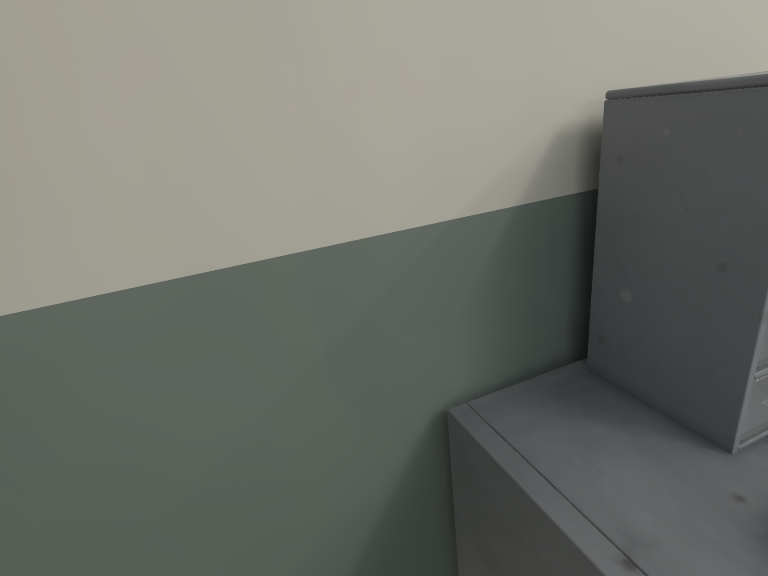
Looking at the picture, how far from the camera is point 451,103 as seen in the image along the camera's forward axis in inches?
15.69

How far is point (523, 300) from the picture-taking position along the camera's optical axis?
1.648 ft

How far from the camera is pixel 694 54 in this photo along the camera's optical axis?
49.1 centimetres

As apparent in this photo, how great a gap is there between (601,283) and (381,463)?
1.003ft

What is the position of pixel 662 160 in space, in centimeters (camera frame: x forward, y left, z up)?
(37.7, -23.5, 10.8)

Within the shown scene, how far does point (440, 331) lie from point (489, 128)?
20.6 centimetres

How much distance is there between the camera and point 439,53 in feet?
1.249

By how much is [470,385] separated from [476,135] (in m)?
0.270

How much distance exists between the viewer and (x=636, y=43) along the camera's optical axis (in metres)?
0.457

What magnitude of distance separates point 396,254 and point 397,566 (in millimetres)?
399

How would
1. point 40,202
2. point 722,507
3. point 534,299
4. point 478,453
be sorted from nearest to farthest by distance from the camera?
point 40,202
point 722,507
point 478,453
point 534,299

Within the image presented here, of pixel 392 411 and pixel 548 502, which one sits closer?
pixel 548 502

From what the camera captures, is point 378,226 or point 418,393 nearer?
point 378,226

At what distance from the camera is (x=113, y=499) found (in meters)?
0.387

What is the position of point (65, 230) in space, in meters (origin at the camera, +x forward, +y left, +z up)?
(0.315, 0.225, 0.041)

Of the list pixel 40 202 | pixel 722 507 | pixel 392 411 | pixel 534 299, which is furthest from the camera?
pixel 534 299

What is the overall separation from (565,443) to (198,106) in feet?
1.381

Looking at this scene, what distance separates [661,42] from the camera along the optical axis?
0.469 metres

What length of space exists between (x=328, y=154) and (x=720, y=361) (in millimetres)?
368

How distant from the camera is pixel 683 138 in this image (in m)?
0.356

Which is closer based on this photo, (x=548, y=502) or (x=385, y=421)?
(x=548, y=502)

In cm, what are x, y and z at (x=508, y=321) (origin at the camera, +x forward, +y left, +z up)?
(50.3, -14.0, -3.8)

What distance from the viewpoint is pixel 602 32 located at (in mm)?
437
